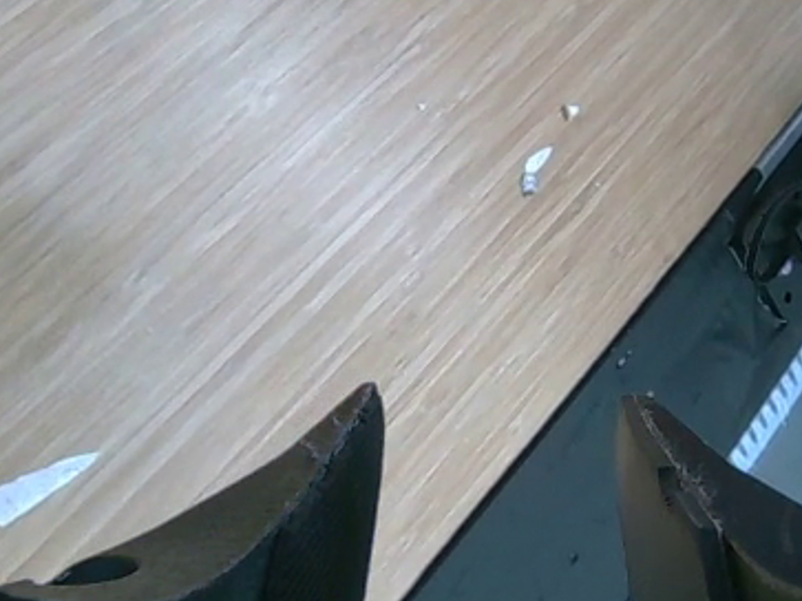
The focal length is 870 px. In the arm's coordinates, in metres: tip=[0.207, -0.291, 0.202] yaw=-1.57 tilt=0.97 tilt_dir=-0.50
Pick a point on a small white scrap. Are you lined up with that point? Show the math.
Small white scrap: at (23, 493)
Going straight down, the gripper lands at: (194, 314)
Error right in the picture ≈ -0.054 m
Error up in the picture ≈ -0.056 m
Picture right, in the arm's axes = (cos(yaw), sin(yaw)) = (cos(-1.57), sin(-1.57)) = (0.001, -1.000)
Picture up, in the arm's axes = (-sin(yaw), cos(yaw)) = (1.000, 0.001)
Move = error right * picture right + error up * picture up = -0.054 * (0.001, -1.000) + (-0.056) * (1.000, 0.001) = (-0.056, 0.054) m
Goal = tip + move = (0.207, -0.291) + (-0.056, 0.054) = (0.151, -0.237) m
Distance to move = sqrt((-0.056)^2 + 0.054^2) = 0.078 m
Lined up (within 0.02 m)? 0.078 >= 0.02, so no
